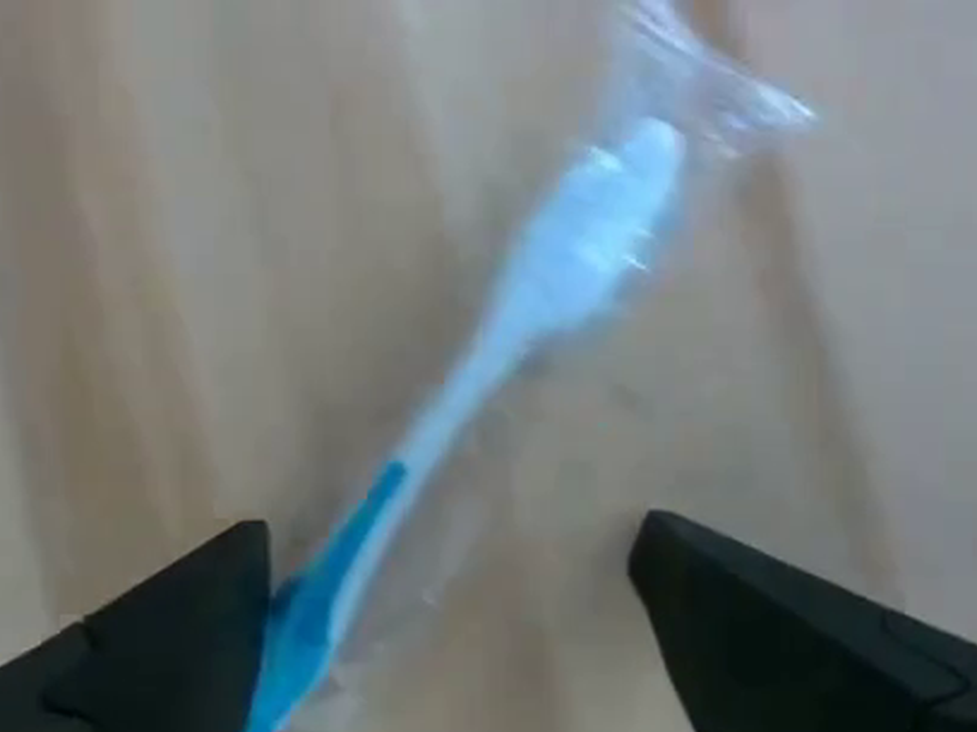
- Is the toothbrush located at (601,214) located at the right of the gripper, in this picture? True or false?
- True
